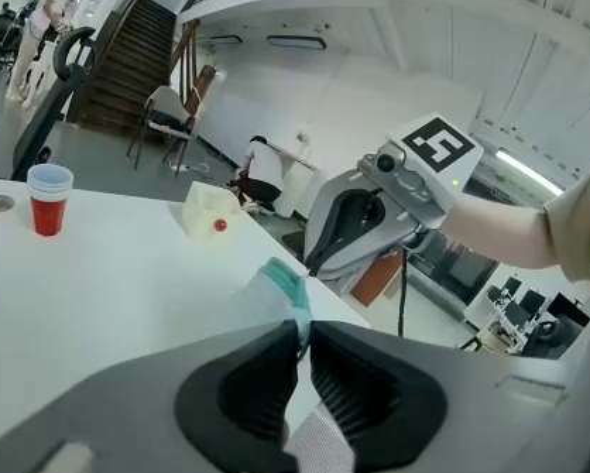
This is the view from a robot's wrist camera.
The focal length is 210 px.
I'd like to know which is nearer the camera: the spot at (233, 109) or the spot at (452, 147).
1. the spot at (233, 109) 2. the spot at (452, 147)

2

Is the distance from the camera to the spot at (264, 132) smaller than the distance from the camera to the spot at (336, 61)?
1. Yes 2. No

2

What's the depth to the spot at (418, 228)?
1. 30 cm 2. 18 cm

2

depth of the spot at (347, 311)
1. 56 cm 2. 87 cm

1

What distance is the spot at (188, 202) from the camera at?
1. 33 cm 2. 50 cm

2

